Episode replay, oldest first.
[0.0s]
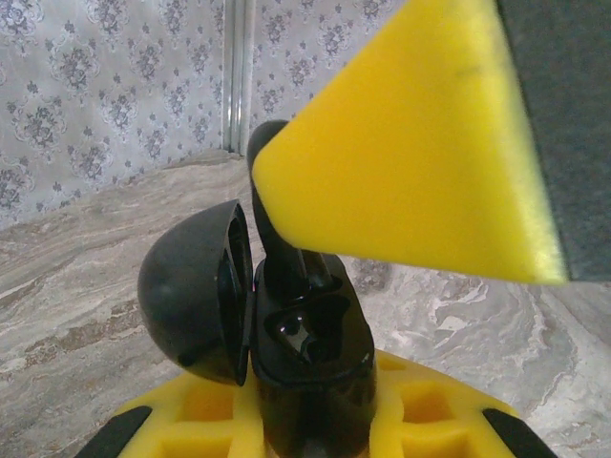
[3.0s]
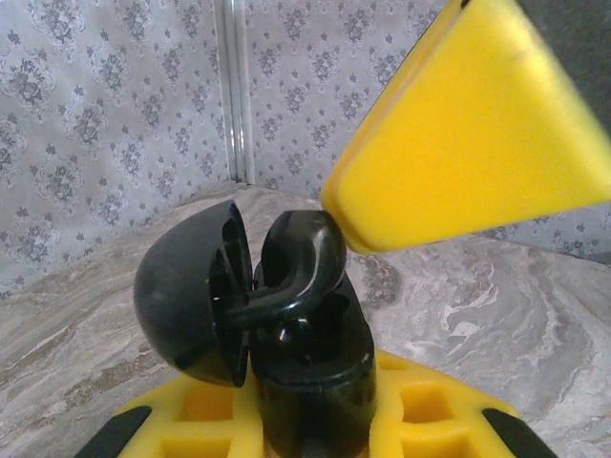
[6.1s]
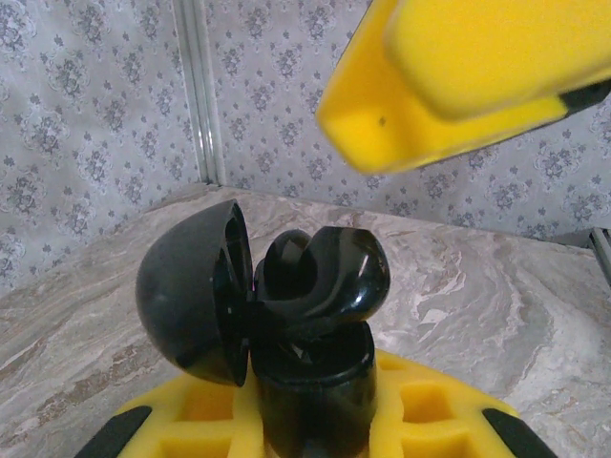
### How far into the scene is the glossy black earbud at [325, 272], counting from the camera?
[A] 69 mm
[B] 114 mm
[A] 69 mm

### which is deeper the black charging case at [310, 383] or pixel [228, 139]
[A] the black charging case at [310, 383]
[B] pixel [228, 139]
[B] pixel [228, 139]

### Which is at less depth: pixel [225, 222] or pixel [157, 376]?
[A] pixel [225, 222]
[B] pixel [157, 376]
[A] pixel [225, 222]

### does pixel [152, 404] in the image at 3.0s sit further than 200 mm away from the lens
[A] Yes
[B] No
[B] No

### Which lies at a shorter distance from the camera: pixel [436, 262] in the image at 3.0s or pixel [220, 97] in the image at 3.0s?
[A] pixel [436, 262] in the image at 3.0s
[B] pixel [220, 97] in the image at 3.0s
[A] pixel [436, 262] in the image at 3.0s

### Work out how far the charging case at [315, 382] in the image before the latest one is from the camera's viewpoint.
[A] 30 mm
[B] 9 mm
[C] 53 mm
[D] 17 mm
[C] 53 mm

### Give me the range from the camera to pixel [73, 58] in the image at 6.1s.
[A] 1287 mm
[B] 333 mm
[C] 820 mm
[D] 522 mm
[D] 522 mm

